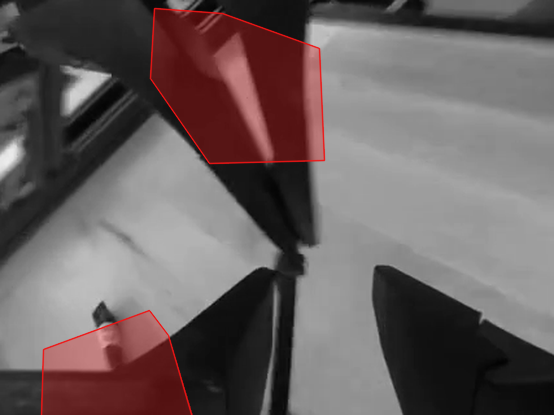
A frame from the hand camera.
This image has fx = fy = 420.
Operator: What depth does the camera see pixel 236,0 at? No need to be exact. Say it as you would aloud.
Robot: three inches
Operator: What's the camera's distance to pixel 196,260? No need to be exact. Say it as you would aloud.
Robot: nine inches
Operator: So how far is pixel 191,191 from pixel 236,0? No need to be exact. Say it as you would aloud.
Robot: eight inches
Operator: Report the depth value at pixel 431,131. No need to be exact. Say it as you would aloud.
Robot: nine inches
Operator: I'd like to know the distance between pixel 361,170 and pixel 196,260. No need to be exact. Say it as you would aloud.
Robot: four inches
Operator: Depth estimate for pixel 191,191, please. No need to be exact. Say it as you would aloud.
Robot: eleven inches
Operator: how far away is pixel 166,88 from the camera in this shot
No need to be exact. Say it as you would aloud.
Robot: four inches
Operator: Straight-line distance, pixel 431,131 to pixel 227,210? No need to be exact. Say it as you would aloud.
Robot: five inches
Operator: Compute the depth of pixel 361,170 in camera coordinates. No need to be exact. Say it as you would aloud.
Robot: nine inches
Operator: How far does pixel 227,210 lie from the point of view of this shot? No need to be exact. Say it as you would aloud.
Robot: ten inches
